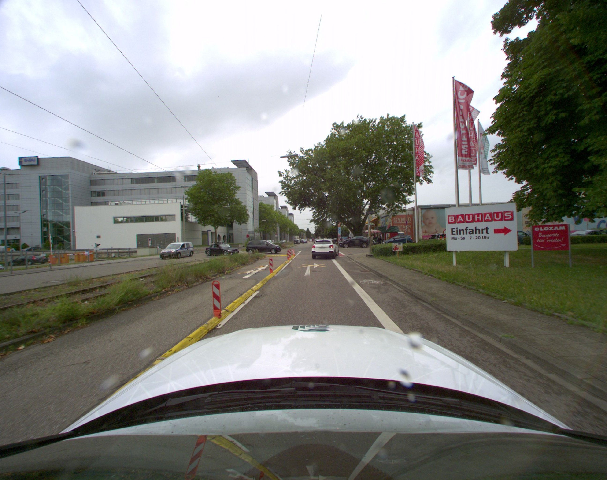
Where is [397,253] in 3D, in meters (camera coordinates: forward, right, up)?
(14.38, 5.70, -0.92)

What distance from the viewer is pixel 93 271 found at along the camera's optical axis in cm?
1521

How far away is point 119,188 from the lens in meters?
74.6

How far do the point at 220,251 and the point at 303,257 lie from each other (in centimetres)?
1096

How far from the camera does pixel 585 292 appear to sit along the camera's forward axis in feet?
16.1

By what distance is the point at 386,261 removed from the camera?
13.4m

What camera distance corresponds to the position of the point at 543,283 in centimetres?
575

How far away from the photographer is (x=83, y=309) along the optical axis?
4728 mm

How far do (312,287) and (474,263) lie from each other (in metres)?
8.89

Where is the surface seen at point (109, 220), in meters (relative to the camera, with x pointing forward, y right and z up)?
(49.27, -43.02, 3.96)

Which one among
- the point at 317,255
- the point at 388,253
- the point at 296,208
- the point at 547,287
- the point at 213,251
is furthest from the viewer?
the point at 296,208

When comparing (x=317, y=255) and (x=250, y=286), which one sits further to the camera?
(x=317, y=255)

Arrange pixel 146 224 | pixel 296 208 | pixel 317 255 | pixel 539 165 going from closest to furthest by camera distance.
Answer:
pixel 539 165 → pixel 317 255 → pixel 296 208 → pixel 146 224

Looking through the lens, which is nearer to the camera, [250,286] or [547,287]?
[547,287]

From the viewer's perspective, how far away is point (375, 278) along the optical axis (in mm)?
8966

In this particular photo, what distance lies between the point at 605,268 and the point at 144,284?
51.2ft

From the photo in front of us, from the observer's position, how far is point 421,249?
16597mm

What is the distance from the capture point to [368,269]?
11449 millimetres

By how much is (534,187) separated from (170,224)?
55512mm

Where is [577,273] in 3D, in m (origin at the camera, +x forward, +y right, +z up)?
(7.28, 8.64, -1.11)

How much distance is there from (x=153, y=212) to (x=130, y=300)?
52.3 m

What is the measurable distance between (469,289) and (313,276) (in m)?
5.49
